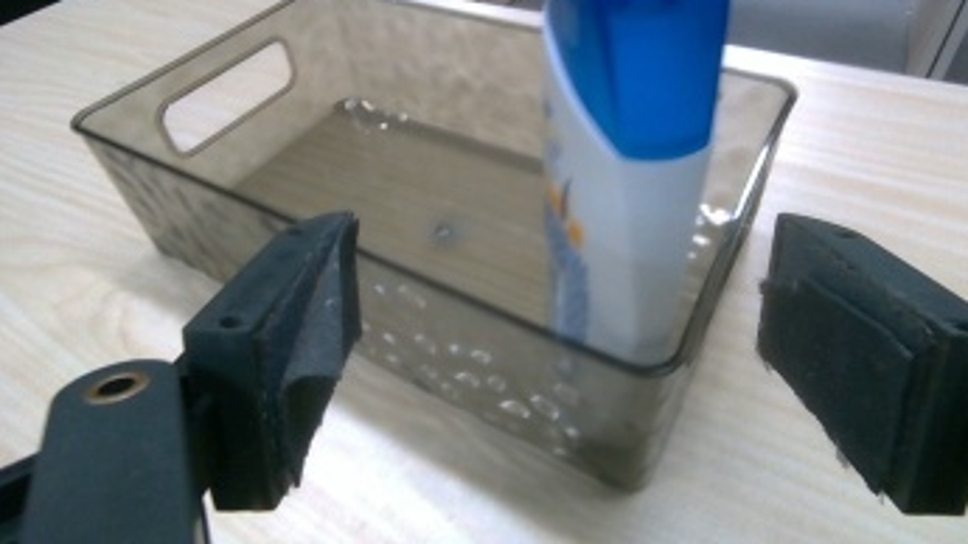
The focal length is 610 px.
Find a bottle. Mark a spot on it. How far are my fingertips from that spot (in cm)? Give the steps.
Where the fingertips would meet: at (552, 242), depth ≈ 11.2 cm
Bottle: at (627, 124), depth ≈ 11.8 cm
Ahead = object depth − fingertip depth = 11.8 − 11.2 = 0.6 cm
Right of the fingertips ≈ 1.5 cm
Down from the fingertips ≈ -2.2 cm
Total distance = √(ahead² + right² + down²) = √(0.6² + 1.5² + (-2.2)²) = 2.7 cm
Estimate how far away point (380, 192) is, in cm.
32.8
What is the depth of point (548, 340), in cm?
16.0
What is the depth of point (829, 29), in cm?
173.8
